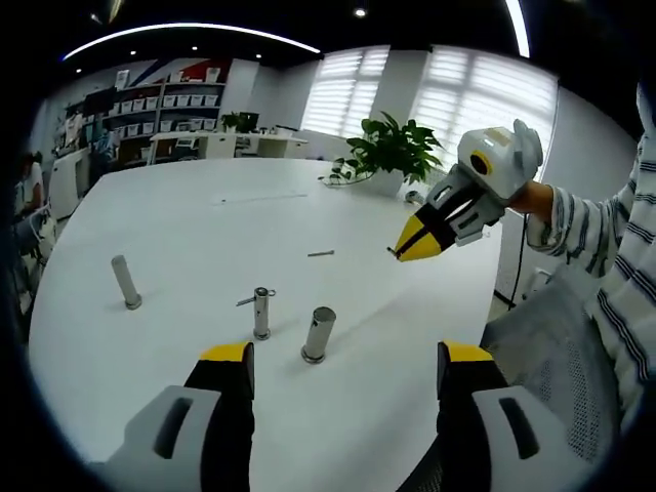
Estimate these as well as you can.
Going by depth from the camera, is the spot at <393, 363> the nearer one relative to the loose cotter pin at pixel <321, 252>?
Yep.

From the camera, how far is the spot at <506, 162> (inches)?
Close to 5.3 in.

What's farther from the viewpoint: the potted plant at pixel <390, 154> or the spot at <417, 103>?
The spot at <417, 103> is the more distant one.

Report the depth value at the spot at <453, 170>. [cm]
Depth: 21.6 cm.

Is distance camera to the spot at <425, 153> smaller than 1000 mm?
Yep.

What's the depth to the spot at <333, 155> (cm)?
Its depth is about 328.2 cm.

